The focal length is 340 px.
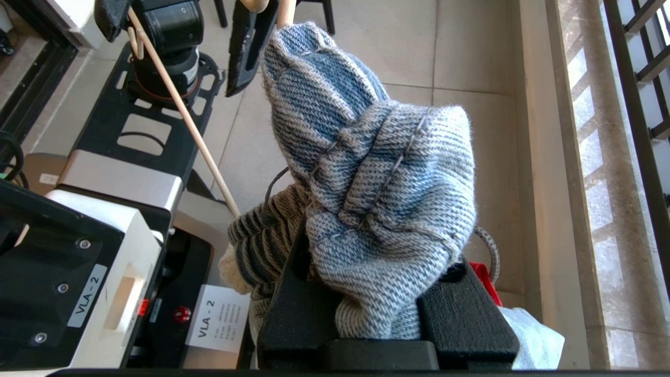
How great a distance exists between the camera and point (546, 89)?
0.805 metres

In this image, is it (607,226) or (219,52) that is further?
(219,52)

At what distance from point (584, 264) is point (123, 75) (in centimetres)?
83.5

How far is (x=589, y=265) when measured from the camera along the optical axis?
1.892ft

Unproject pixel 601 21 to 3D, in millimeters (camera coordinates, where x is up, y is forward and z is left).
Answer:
(378, 755, -596)

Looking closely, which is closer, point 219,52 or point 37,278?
point 37,278

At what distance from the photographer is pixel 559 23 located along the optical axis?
82.3 cm

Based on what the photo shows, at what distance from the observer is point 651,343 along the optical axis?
1.684 feet

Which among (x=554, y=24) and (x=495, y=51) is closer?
(x=554, y=24)

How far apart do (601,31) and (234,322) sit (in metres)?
0.977

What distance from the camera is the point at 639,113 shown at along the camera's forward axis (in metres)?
0.624

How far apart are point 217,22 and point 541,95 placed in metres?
1.126

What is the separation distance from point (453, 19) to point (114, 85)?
1163 millimetres

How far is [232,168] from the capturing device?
1012 millimetres

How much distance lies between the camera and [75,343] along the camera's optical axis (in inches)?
8.80

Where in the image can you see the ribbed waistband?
(377, 209)

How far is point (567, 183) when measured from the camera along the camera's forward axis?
2.162 feet

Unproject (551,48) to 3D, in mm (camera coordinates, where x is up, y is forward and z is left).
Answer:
(333, 796, -509)
